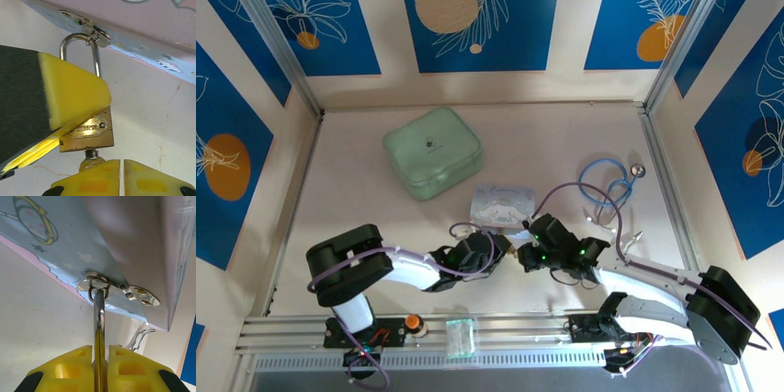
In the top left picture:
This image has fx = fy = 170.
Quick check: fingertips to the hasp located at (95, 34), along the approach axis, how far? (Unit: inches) 1.8 inches
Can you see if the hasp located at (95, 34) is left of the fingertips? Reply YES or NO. YES
